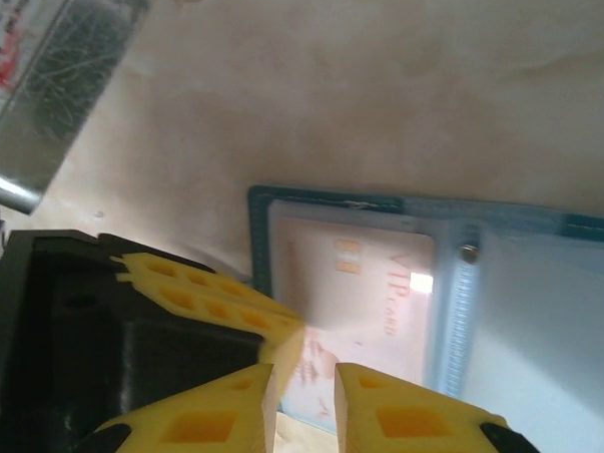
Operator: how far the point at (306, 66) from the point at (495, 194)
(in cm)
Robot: 7.0 centimetres.
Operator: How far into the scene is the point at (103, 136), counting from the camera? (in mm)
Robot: 179 millimetres.
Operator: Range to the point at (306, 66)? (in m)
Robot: 0.126 metres.
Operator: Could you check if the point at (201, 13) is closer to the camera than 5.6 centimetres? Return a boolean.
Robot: False
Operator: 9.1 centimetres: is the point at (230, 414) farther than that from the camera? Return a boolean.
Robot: False
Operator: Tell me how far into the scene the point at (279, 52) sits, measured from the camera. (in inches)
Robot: 5.0 inches.
